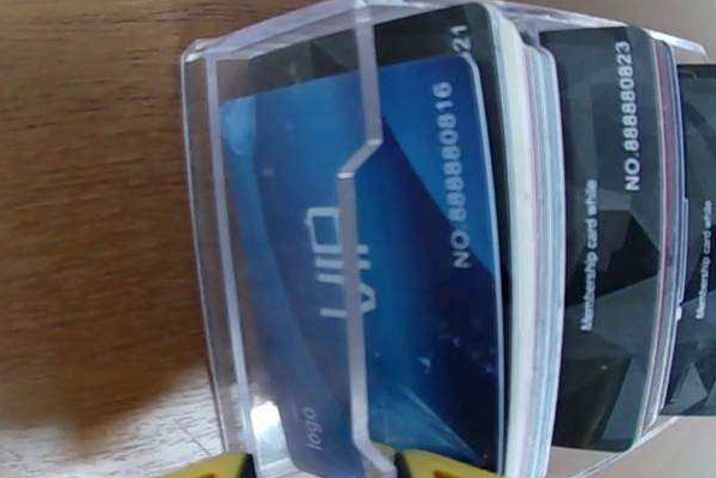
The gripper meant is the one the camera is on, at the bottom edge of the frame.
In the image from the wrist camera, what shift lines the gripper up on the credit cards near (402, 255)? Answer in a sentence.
You'd go 0.007 meters to the right and 0.047 meters up.
